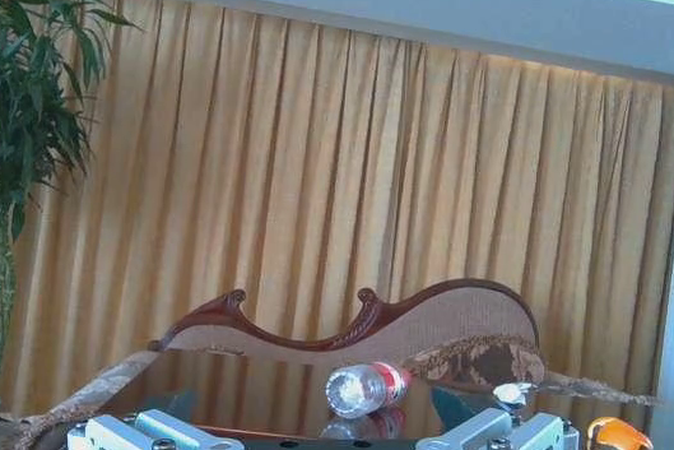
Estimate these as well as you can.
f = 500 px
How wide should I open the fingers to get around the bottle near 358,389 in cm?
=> 5.9cm
